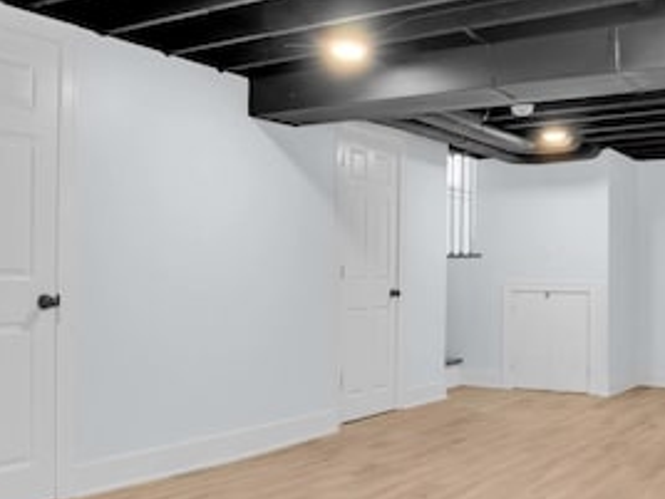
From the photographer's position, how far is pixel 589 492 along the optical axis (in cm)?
434

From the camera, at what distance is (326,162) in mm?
6043

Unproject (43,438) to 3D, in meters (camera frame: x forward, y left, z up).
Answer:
(4.00, 1.38, -0.90)

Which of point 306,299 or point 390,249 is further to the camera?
point 390,249

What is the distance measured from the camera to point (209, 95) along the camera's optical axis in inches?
199

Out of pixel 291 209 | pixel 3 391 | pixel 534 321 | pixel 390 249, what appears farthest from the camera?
pixel 534 321

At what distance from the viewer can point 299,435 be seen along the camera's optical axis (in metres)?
5.64

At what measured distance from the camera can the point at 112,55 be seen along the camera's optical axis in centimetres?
443

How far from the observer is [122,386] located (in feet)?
14.4

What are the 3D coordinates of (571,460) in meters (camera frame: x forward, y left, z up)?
(5.13, -1.44, -1.28)

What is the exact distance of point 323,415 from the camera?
5.92 meters

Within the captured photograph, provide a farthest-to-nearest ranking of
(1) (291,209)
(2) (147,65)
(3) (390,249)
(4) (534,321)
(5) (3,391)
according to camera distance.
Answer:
1. (4) (534,321)
2. (3) (390,249)
3. (1) (291,209)
4. (2) (147,65)
5. (5) (3,391)

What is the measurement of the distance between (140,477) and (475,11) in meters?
2.91

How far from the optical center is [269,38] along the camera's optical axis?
15.0ft

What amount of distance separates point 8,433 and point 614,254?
607cm

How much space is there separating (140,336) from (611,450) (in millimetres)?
3069

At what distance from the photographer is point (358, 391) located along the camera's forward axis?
21.7ft

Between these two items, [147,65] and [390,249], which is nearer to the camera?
[147,65]

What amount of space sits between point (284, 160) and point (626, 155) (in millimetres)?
4458

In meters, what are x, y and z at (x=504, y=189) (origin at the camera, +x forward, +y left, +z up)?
(8.69, -1.72, 0.58)

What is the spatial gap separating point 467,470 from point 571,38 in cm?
237

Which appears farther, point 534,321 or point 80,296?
point 534,321

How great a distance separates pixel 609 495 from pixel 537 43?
2.31 metres
